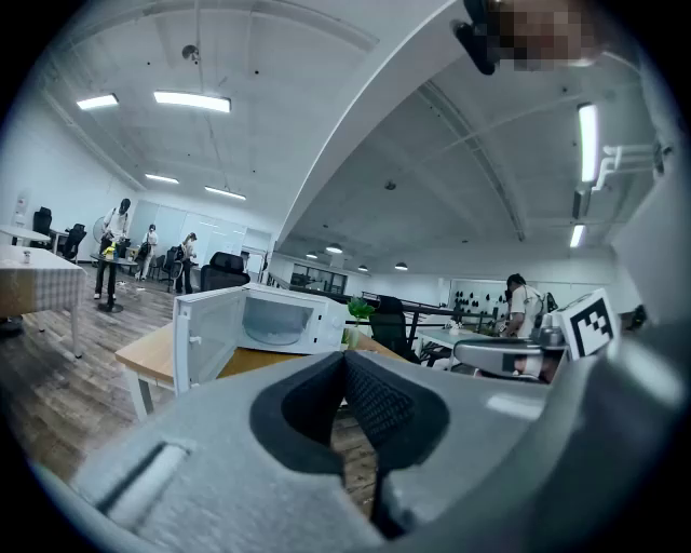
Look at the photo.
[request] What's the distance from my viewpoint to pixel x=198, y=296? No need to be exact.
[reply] 0.26 meters
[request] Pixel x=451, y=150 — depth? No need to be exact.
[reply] 1.68 meters
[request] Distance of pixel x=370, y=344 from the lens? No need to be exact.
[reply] 1.03 meters
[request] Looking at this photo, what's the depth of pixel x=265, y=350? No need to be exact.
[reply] 0.61 meters
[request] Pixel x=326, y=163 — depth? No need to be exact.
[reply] 1.31 meters
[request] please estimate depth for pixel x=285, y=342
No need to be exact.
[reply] 0.64 meters
